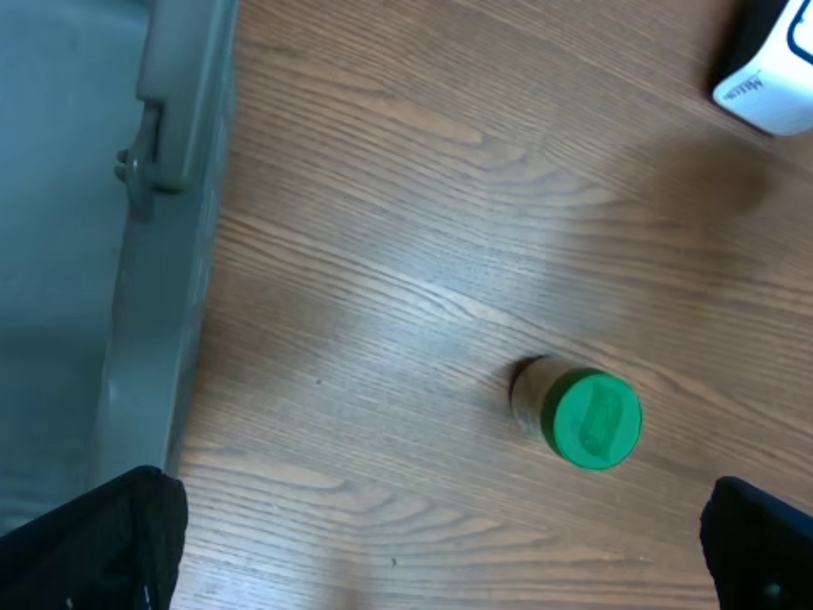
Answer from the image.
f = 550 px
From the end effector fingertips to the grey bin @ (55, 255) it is 37.2 cm.
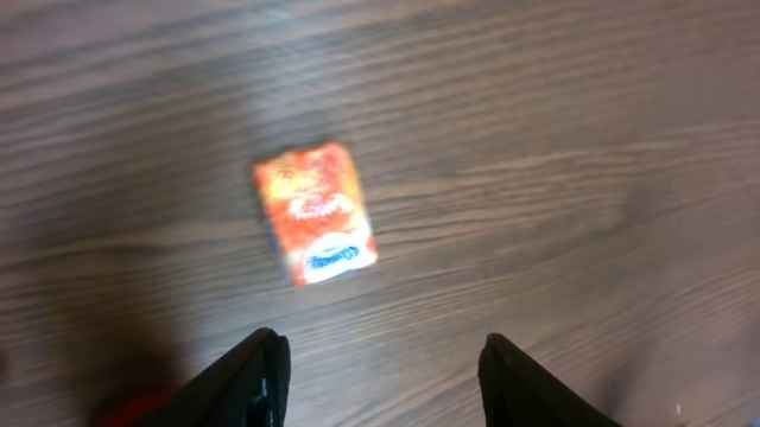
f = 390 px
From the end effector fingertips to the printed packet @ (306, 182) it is 12.5 cm.
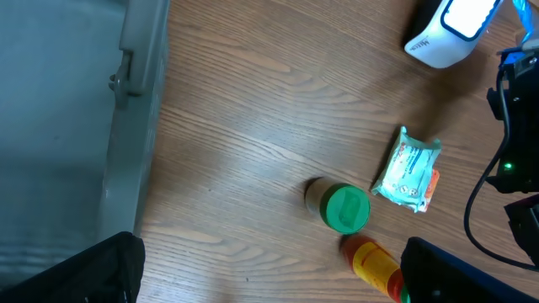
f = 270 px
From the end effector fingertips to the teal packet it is 41.0 cm.
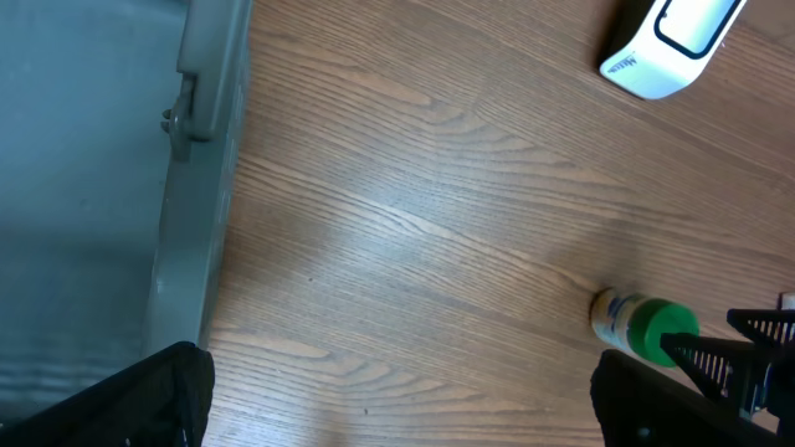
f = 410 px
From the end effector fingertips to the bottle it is 41.1 cm.
